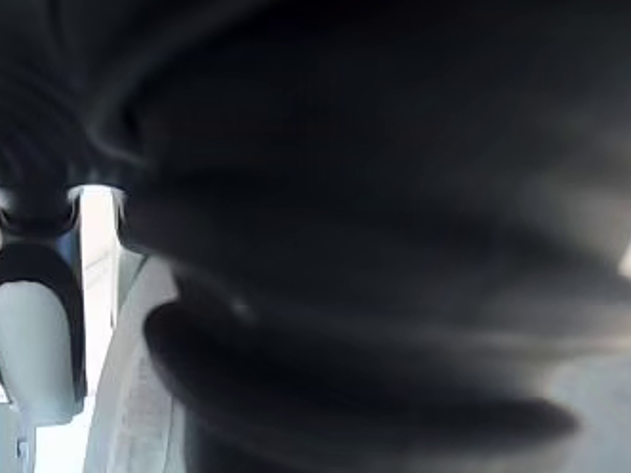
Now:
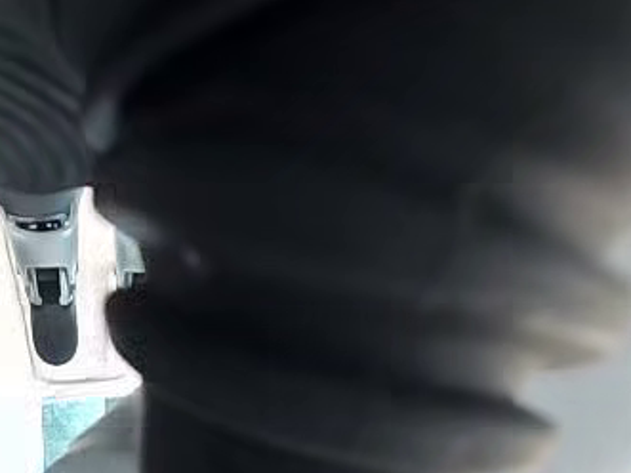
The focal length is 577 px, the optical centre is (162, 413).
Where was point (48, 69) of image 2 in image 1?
on the gripper
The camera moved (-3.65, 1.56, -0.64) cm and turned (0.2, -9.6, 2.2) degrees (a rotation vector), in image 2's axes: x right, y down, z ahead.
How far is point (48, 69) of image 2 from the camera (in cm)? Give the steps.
Same point in image 1: it moves with the camera, so can't triangulate
Estimated depth ≈ 6.5 cm
